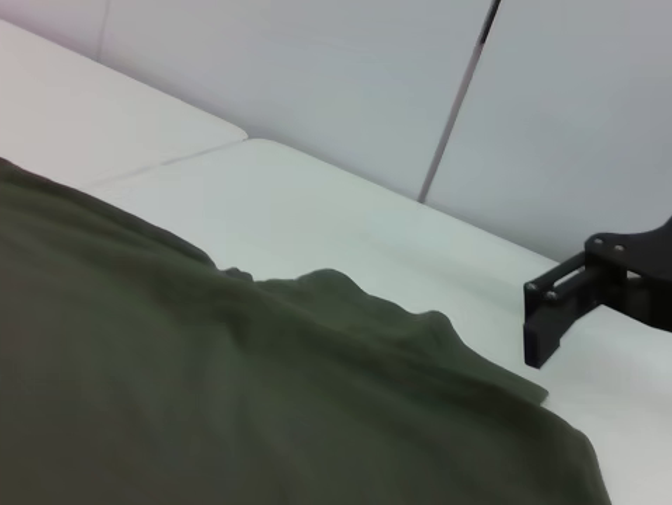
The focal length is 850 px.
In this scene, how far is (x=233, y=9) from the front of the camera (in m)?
0.844

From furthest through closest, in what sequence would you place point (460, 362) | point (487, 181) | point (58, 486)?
point (487, 181), point (460, 362), point (58, 486)

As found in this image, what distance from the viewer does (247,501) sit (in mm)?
360

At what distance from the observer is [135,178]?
64.7 centimetres

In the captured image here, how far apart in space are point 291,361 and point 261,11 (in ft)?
1.552

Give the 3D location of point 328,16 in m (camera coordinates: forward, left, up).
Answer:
(0.811, 0.007, 0.223)

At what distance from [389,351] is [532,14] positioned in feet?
1.269

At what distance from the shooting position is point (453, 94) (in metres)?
0.788

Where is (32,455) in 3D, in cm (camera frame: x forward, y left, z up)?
(34.6, 12.1, -8.1)

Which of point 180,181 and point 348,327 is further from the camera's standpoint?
point 180,181

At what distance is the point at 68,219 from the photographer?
539 millimetres

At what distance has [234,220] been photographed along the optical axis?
0.636 m

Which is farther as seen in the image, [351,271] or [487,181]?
[487,181]

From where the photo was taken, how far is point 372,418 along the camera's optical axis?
0.444 meters

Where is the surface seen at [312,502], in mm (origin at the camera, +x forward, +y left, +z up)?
(371, 10, -109)

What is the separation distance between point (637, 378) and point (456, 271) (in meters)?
0.159

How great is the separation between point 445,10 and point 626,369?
1.174 ft

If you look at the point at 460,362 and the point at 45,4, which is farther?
the point at 45,4

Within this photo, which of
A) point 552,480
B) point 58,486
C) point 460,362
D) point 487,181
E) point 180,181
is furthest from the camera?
point 487,181

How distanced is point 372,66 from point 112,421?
514 millimetres

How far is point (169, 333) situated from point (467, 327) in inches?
8.88

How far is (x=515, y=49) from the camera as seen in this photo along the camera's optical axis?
0.758m

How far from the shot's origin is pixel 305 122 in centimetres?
85.0
